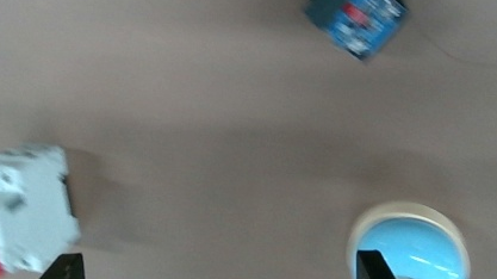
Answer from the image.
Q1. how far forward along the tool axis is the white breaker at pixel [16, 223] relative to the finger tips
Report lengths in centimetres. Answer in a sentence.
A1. Moving straight along its axis, the tool tip reaches the level of the white breaker at pixel [16, 223] after 12 centimetres.

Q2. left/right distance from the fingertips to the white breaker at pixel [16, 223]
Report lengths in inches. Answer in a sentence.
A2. The lateral offset of the white breaker at pixel [16, 223] from the gripper fingertips is 5 inches to the left.

